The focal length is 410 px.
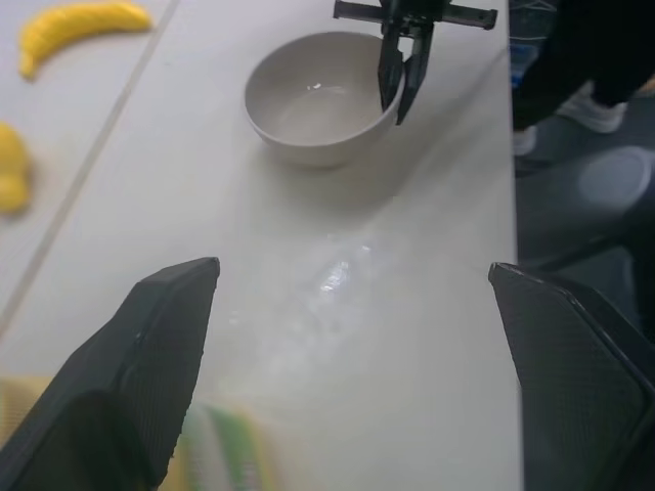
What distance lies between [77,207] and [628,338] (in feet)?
1.300

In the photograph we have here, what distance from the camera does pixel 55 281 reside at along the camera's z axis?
32.3 cm

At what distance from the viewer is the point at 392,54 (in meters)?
0.286

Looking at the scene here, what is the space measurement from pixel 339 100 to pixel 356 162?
6.3 centimetres

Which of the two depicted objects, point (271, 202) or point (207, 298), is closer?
point (207, 298)

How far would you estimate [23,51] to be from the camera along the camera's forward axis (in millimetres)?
438

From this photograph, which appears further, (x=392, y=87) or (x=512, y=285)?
(x=392, y=87)

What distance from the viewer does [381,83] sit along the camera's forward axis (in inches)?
11.88

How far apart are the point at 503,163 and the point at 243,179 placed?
0.208 m

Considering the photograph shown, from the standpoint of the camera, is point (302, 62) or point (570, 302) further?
point (302, 62)

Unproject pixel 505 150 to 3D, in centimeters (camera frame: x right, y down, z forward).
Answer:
(14.1, -7.6, 31.8)

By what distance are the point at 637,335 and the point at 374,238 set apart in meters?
0.236

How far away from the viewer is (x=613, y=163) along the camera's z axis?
382mm

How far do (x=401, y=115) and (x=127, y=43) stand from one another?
0.335m

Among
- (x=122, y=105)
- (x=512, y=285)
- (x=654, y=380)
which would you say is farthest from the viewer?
(x=122, y=105)

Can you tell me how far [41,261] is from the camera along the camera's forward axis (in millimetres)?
333

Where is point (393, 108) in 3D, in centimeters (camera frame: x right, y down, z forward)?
(4.8, -10.0, 29.1)

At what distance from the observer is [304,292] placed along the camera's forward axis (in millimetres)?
288

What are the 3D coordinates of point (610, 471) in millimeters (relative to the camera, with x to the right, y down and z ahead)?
(43, 34, 60)

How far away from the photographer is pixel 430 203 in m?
0.306

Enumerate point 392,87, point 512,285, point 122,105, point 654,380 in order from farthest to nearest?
point 122,105 > point 392,87 > point 512,285 > point 654,380

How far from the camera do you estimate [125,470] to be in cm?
6.3

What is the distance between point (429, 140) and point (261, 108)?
5.54 inches
